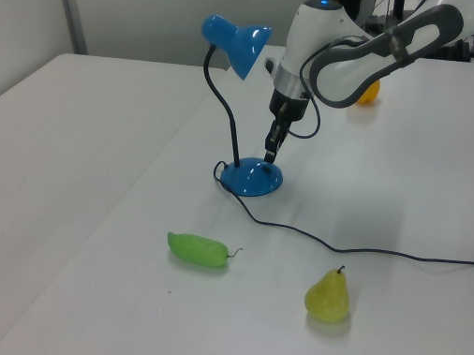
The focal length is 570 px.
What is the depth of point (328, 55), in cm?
94.8
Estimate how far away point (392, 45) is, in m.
0.90
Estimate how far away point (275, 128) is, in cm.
114.3
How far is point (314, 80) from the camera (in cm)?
97.3
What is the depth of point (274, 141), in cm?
113.7
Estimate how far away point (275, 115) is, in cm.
113.2
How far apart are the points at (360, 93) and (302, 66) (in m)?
0.15
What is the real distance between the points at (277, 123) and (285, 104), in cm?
4.4
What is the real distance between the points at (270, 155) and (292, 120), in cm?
11.3
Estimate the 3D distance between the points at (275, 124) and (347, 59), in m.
0.24
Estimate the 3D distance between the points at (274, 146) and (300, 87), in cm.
13.5
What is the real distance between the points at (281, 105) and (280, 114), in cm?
2.0
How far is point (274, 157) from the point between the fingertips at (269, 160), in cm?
2.0
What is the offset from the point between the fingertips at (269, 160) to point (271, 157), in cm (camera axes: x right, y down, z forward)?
0.3, -0.4, -2.3
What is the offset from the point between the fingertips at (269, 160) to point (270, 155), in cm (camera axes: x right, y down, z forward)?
0.1, -0.8, -2.5
